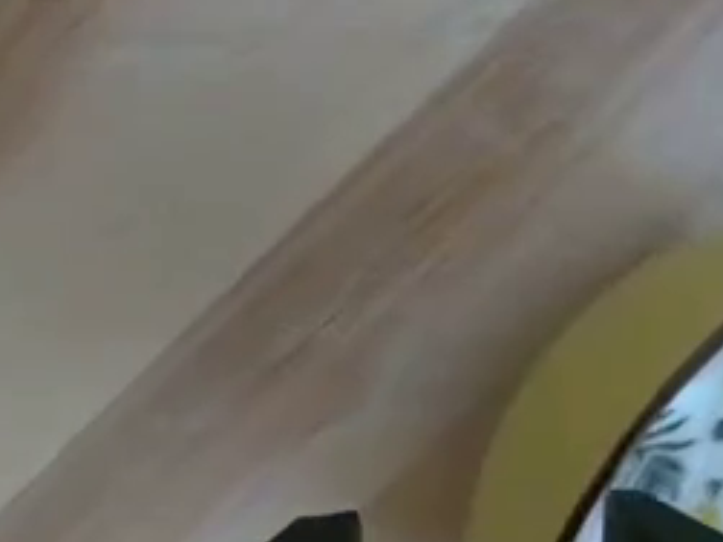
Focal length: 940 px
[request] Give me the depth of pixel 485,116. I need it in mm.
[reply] 140 mm.
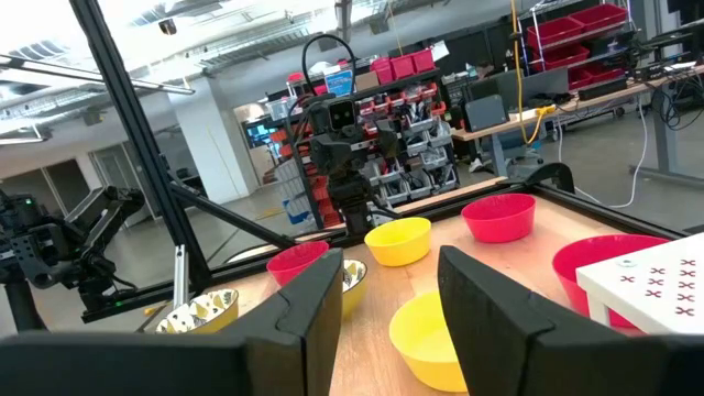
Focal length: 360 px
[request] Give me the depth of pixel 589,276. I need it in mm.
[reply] 196 mm.
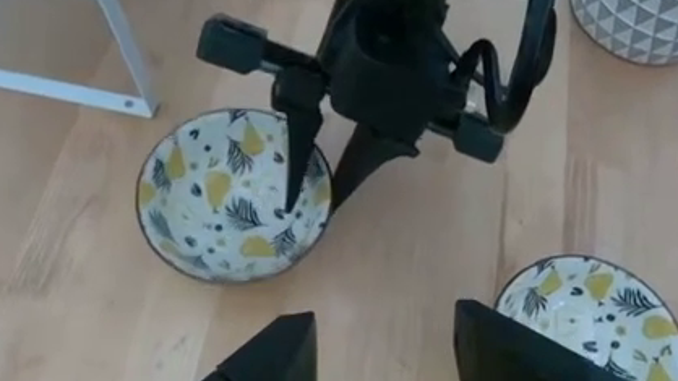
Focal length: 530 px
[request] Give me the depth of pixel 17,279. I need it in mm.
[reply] 339 mm.
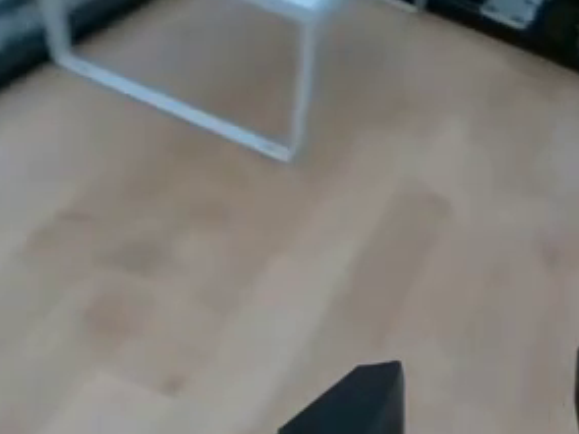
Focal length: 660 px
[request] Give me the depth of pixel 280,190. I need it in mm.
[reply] 508 mm.
